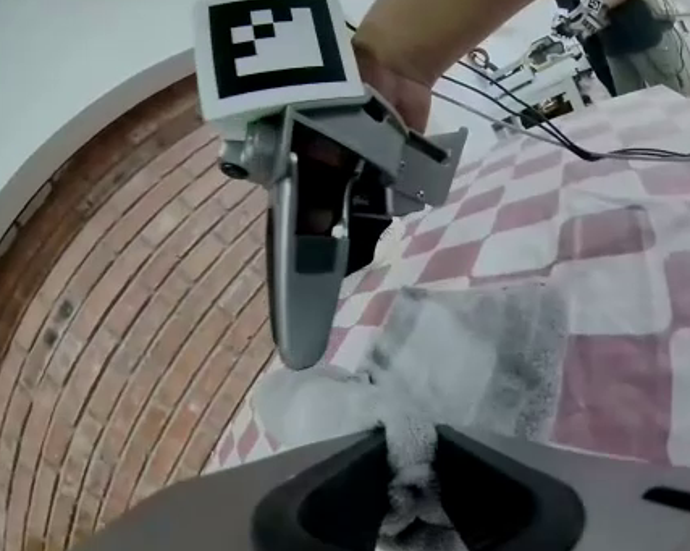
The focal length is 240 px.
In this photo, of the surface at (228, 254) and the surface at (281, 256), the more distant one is the surface at (228, 254).
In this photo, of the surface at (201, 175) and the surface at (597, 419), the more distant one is the surface at (201, 175).
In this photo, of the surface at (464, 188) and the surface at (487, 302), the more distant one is the surface at (464, 188).
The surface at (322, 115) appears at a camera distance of 96 millimeters.
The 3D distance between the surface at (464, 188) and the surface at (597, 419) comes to 452 millimeters.
